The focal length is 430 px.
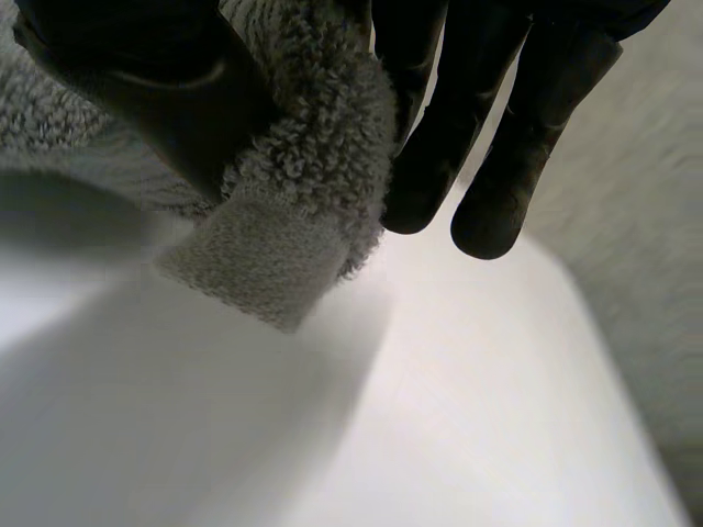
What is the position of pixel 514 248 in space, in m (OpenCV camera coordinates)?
(0.214, -0.015, 0.555)

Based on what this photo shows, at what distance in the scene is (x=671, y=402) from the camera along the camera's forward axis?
73.7 cm

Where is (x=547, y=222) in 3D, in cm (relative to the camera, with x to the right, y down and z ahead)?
(31.2, -5.9, 67.3)

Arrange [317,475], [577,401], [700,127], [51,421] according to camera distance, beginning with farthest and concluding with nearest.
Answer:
[700,127] > [577,401] > [317,475] > [51,421]

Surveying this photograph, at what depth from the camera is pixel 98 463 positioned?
11.1 centimetres

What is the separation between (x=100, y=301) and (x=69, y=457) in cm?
5.1

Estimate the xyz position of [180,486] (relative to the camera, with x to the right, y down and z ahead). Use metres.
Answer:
(-0.046, 0.063, 0.118)

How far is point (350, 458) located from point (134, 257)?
0.362 ft

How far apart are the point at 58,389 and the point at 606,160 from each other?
0.698 m

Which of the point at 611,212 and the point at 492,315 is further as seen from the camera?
the point at 611,212

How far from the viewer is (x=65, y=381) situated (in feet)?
0.392

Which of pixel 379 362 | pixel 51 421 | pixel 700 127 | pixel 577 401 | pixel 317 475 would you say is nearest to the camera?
pixel 51 421

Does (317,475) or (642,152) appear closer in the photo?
(317,475)

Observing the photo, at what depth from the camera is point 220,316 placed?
17.0cm

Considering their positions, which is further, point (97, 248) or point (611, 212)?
point (611, 212)

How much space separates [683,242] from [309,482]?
0.714 metres

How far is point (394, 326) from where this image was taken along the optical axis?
0.242m

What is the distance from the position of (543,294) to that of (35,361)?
1.542 feet

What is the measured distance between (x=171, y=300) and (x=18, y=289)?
47 mm

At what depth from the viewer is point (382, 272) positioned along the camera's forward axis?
279 mm

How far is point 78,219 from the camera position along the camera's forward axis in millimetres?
158

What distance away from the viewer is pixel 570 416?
298 mm

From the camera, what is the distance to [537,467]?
0.746ft
